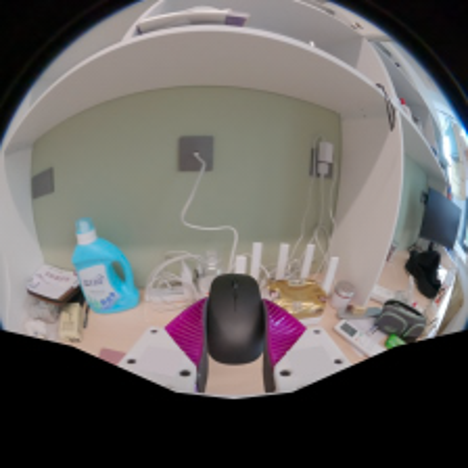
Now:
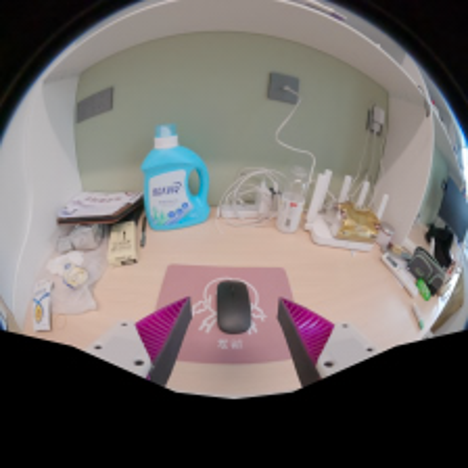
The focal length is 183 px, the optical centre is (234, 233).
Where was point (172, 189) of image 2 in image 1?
[97, 281]
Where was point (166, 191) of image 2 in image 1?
[93, 283]
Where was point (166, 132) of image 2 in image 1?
[85, 228]
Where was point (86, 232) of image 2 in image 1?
[45, 308]
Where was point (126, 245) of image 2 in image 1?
[71, 326]
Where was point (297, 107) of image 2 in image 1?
[215, 174]
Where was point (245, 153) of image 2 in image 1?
[165, 236]
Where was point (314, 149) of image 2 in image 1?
[241, 218]
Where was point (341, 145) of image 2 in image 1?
[277, 205]
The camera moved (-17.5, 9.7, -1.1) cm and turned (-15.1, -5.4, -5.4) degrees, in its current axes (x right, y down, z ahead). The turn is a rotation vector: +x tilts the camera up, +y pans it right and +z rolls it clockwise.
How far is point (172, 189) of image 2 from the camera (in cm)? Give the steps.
Match in image 1: (97, 281)
Lens distortion: too large to triangulate
Depth by eye: about 42.2 cm
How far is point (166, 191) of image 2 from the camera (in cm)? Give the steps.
Match in image 1: (93, 283)
Lens distortion: too large to triangulate
Depth by eye: about 41.9 cm
